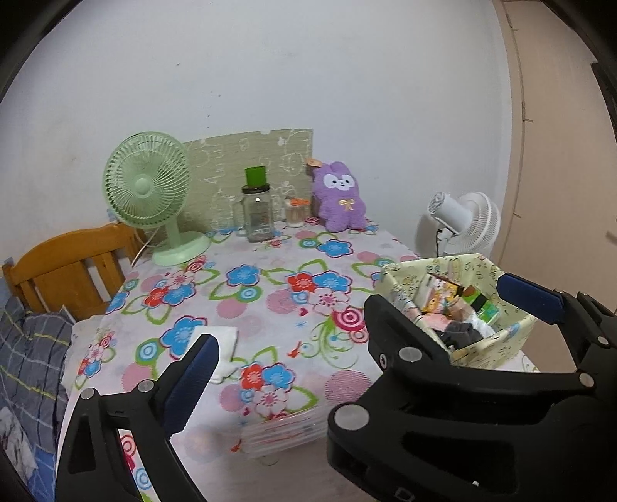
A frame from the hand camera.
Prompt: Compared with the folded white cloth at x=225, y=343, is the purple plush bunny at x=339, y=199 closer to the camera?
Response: no

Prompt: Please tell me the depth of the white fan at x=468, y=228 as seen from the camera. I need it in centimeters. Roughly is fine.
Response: 70 cm, roughly.

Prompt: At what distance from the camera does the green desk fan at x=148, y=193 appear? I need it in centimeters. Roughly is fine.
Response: The green desk fan at x=148, y=193 sits about 38 cm away.

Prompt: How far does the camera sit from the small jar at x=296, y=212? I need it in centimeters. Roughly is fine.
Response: 65 cm, roughly.

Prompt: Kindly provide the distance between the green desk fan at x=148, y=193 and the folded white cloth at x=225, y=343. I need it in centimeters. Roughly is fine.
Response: approx 35 cm

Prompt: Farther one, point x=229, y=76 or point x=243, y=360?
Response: Point x=229, y=76 is further.

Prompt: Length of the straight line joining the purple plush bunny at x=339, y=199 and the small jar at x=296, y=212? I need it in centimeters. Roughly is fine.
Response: 13 cm or so.

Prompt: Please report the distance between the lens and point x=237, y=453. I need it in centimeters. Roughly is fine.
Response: 18 cm from the camera.

